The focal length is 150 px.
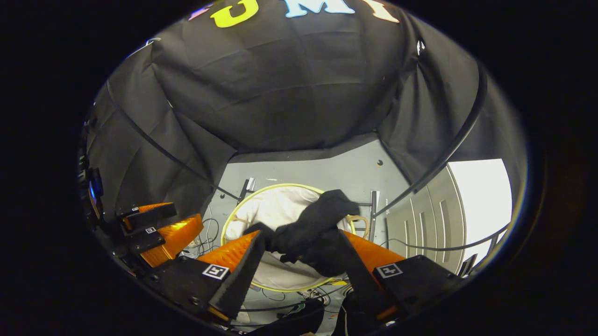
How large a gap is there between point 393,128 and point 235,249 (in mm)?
1075

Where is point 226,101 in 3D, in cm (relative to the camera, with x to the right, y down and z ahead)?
(-44.1, -47.6, 71.3)

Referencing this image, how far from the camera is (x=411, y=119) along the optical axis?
0.688 metres

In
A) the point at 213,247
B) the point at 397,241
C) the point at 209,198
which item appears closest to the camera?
the point at 397,241

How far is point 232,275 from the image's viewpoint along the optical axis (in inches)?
2.44

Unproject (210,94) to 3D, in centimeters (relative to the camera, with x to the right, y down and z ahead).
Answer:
(-54.2, -53.0, 65.8)

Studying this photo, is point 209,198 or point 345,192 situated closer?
point 345,192

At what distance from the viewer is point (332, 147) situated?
100.7cm

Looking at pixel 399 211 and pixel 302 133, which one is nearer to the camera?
pixel 399 211

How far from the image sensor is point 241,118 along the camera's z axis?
0.819 m

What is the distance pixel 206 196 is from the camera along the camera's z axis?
988mm

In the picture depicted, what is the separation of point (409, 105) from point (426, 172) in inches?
29.05

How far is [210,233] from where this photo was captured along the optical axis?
870 mm

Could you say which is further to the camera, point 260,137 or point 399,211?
point 260,137

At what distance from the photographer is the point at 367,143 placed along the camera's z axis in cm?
96.6

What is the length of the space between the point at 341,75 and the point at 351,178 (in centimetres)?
66.3

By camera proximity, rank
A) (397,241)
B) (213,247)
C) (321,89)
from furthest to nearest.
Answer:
(213,247) > (321,89) > (397,241)

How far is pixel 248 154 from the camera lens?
45.70 inches

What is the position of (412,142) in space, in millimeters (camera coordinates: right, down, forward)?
(696, -207, 728)

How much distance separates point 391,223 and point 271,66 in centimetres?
104.2

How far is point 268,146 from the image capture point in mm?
1015

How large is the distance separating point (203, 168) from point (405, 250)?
4.282 feet

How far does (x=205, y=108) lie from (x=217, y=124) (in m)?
0.160
